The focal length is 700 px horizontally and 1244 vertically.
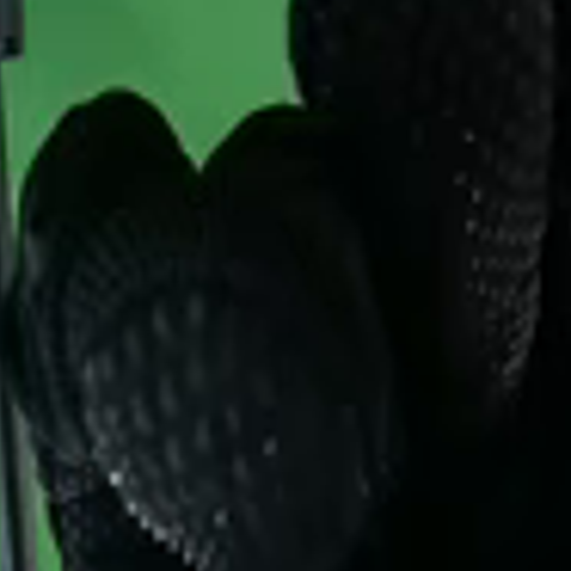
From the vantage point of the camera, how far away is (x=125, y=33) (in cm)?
124.5

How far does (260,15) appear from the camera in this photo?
1.298 metres

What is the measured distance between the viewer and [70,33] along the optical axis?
1.225 metres

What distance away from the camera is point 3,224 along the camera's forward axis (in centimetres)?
40.5

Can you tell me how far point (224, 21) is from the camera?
50.49 inches

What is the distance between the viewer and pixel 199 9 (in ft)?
4.164

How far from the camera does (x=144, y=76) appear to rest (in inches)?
49.59
